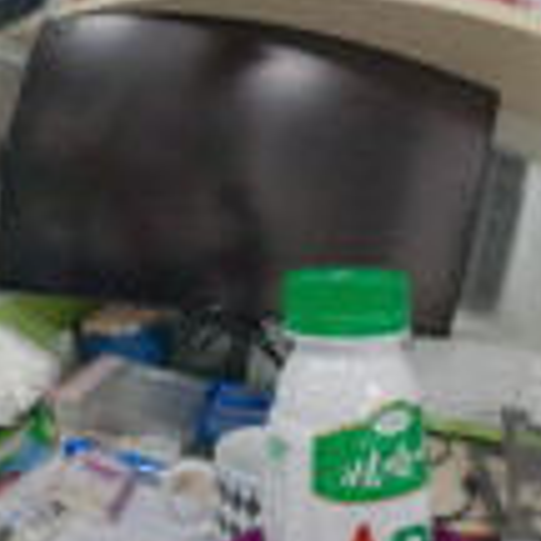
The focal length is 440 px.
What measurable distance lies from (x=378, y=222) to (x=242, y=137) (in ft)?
0.574

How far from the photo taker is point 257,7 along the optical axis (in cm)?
38.8

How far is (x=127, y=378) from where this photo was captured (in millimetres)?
480

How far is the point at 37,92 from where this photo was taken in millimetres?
414

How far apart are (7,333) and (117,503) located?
23.2cm

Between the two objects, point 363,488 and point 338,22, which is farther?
point 338,22

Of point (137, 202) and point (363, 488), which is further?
point (137, 202)

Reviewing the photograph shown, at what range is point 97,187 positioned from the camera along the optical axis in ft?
1.455

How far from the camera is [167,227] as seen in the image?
45.9 cm

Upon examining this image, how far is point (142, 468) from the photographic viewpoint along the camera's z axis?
1.260ft

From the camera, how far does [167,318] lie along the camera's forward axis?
603 millimetres

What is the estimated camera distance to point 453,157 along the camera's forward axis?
469 mm

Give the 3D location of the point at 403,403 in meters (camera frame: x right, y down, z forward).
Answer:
(0.031, 0.031, 0.096)

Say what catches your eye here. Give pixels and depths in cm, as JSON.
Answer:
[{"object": "dark monitor", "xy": [257, 167], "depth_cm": 45.6}, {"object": "shelf", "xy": [433, 17], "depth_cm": 33.1}, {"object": "green cap", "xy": [348, 303], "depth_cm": 9.9}, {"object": "white bottle", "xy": [358, 503], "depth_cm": 9.0}]

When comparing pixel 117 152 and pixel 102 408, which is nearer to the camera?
pixel 102 408

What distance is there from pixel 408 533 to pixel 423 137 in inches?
17.82

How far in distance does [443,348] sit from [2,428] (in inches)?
21.97

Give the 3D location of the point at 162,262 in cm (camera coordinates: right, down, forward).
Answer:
(-11.7, -1.1, 46.5)
